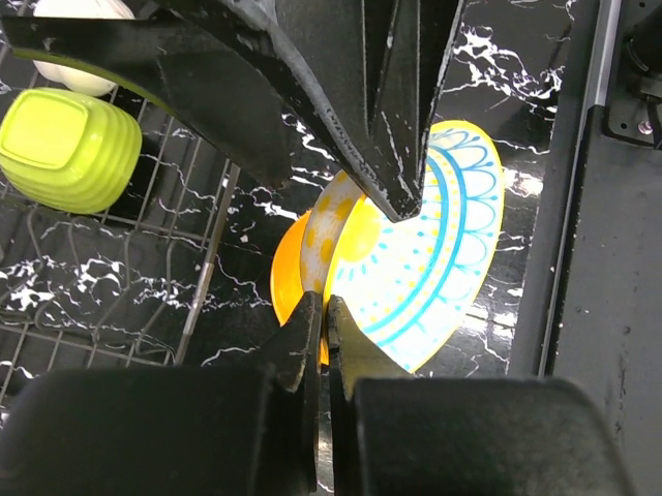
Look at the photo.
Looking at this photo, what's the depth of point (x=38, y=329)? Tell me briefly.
Point (x=38, y=329) sits 13.7 in from the camera.
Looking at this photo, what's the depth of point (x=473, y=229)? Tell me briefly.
Point (x=473, y=229) sits 7.8 in from the camera.
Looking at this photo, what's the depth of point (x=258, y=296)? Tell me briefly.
Point (x=258, y=296) sits 14.1 in from the camera.
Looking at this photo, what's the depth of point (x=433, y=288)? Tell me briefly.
Point (x=433, y=288) sits 8.1 in from the camera.
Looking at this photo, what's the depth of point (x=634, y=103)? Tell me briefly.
Point (x=634, y=103) sits 15.5 in from the camera.
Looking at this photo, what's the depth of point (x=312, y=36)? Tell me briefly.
Point (x=312, y=36) sits 3.7 in from the camera.
